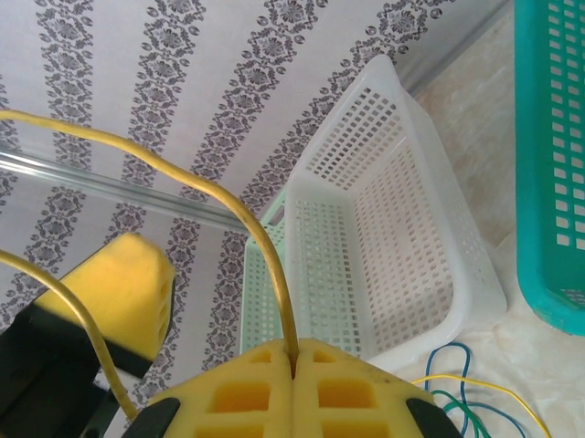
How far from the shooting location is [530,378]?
0.283m

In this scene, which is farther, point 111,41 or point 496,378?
point 111,41

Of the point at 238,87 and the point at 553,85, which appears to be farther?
the point at 238,87

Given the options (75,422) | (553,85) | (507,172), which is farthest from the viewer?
(507,172)

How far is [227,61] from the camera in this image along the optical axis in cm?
53.7

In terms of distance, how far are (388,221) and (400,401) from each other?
0.440 m

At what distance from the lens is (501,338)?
12.29 inches

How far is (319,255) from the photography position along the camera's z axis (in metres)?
0.525

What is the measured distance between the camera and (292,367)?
0.076 m

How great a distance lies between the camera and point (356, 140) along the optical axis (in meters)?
0.520

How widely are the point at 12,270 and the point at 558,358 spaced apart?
867mm

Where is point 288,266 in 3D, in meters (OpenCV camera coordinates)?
(-0.006, 0.061, 0.501)

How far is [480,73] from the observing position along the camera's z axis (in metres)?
0.412

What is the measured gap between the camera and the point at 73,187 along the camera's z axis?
0.816 metres

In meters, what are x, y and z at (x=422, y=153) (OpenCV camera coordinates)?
(0.111, -0.059, 0.307)

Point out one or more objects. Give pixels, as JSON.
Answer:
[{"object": "thin yellow cable", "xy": [266, 242]}]

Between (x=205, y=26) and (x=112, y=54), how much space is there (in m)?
0.161

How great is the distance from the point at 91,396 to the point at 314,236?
0.402 m
